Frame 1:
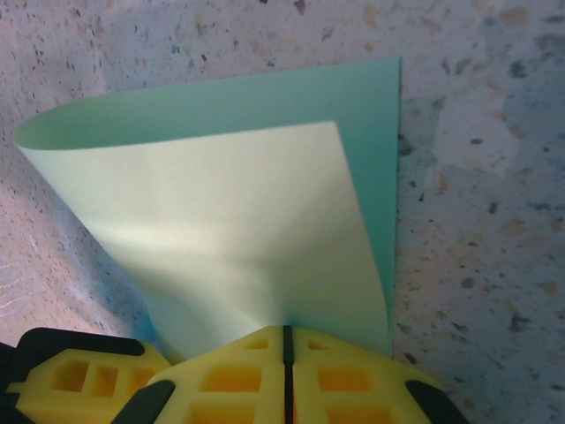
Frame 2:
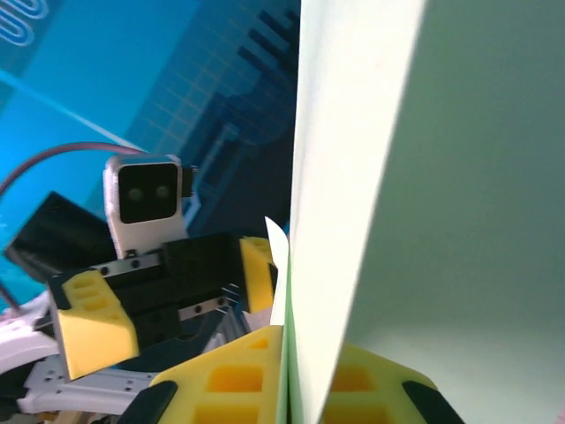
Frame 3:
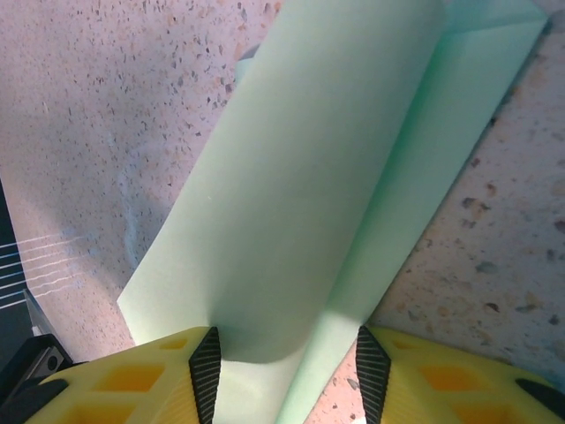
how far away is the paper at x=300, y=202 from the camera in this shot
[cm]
8.5 cm
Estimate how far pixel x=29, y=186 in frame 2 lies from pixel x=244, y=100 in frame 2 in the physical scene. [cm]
45.9 cm
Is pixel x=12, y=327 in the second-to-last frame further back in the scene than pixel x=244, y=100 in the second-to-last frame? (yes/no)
No
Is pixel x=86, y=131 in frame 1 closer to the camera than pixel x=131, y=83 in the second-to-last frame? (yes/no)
Yes
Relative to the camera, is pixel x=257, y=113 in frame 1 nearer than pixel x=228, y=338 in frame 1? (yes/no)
Yes
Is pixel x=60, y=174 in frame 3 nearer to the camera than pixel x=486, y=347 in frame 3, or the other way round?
Pixel x=486, y=347 in frame 3
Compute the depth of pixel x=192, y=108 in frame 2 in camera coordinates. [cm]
73.6 cm
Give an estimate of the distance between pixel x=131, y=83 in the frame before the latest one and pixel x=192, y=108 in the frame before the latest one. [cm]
12.6 cm
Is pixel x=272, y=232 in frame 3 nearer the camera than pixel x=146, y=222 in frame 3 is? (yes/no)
Yes
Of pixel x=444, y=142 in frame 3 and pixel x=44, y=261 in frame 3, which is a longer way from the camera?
Pixel x=44, y=261 in frame 3
